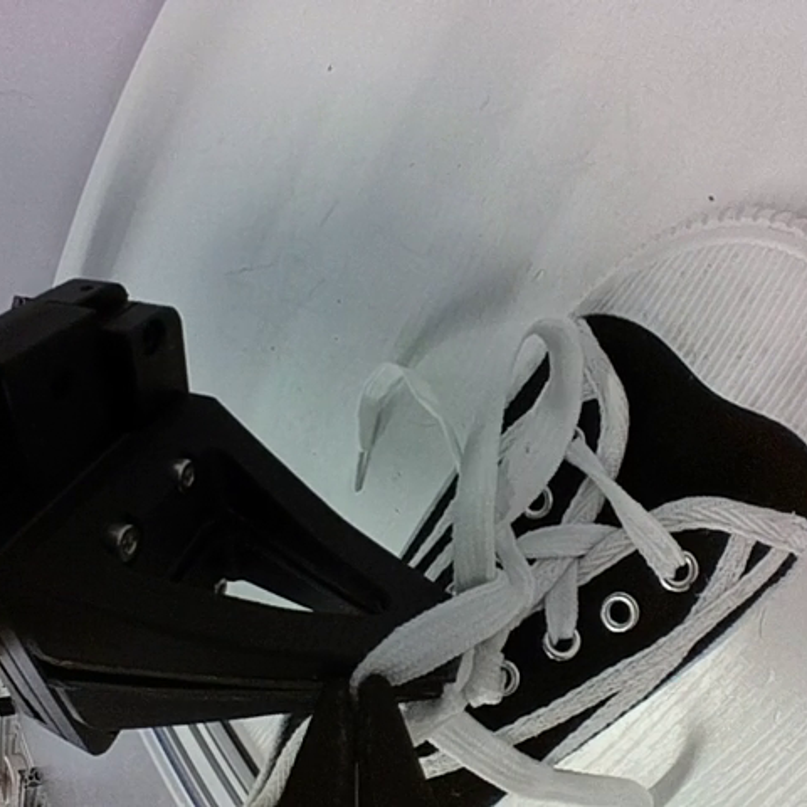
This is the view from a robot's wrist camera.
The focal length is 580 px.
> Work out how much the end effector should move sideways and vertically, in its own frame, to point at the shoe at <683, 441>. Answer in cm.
Aligning the claw with the shoe at <683, 441> in the tool frame takes 7cm right and 3cm up.
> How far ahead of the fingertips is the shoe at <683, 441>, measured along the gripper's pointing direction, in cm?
Depth-wise, along the approach, the shoe at <683, 441> lies in front of the fingers by 4cm.
